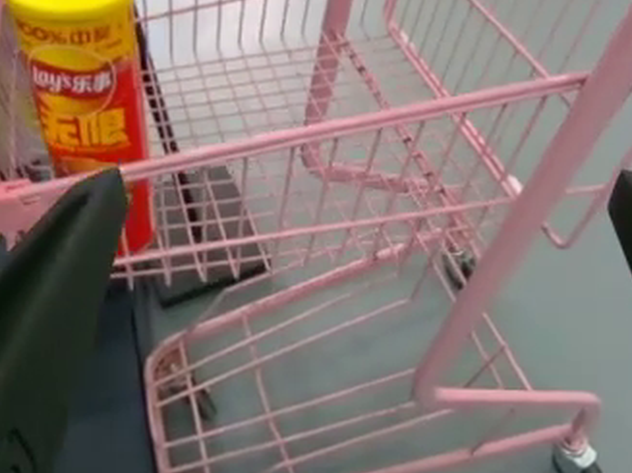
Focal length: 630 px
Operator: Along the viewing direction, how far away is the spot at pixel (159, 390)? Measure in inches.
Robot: 39.2 in.
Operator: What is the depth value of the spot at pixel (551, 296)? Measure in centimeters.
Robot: 123.4 cm.
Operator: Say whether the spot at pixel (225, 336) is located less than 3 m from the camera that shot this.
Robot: Yes.
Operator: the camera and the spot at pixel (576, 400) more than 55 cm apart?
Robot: Yes.
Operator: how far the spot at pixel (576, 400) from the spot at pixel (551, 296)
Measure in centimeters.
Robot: 42.8 cm.
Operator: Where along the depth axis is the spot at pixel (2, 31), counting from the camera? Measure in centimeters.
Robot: 54.2 cm.
